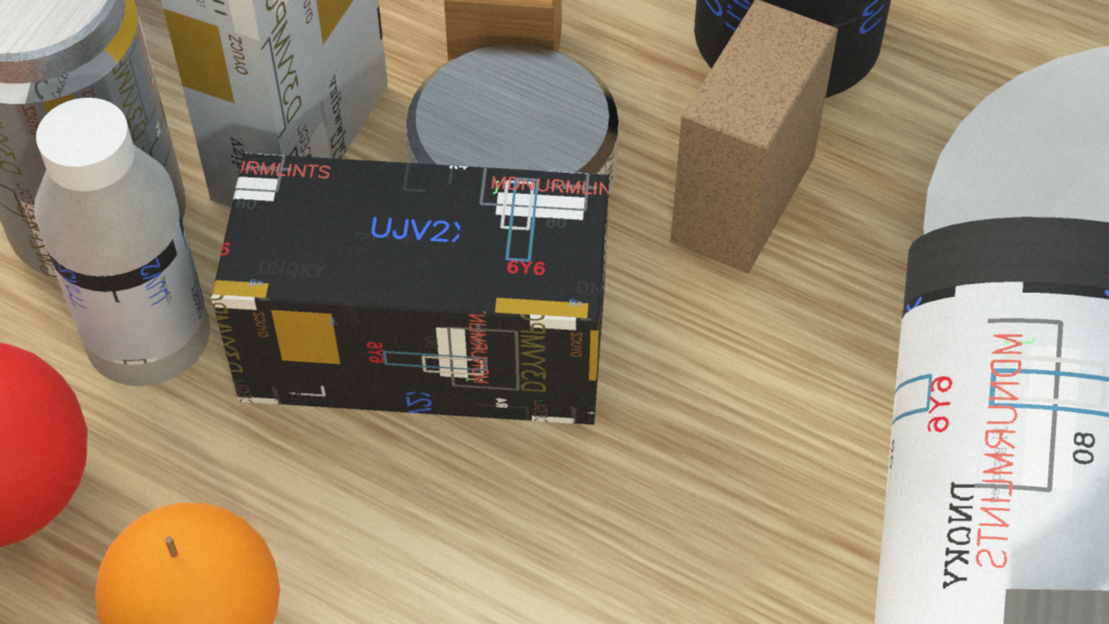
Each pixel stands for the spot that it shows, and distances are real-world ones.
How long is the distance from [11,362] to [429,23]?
26.3cm

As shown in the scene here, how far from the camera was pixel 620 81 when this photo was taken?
778 millimetres

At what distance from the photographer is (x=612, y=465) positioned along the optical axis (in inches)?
26.36

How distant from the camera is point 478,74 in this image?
0.73 metres

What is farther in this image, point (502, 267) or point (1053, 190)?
point (1053, 190)

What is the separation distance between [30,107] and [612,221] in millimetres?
234

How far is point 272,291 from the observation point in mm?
629

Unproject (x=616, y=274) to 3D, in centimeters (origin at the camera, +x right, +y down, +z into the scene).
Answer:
(2.5, -1.5, 72.0)

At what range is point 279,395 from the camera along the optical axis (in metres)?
0.68

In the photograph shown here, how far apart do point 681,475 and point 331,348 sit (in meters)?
0.14

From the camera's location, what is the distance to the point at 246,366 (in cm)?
66.3

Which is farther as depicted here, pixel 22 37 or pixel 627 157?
pixel 627 157

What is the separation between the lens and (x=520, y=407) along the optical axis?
0.67 metres

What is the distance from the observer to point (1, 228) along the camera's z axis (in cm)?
73.2

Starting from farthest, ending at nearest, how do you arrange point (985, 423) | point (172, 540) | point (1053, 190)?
1. point (1053, 190)
2. point (172, 540)
3. point (985, 423)

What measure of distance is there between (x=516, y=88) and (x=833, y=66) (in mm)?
132

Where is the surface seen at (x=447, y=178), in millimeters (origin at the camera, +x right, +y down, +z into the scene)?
(-39, -49, 658)

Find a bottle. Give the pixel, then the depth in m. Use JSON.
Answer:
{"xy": [118, 246], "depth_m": 0.621}
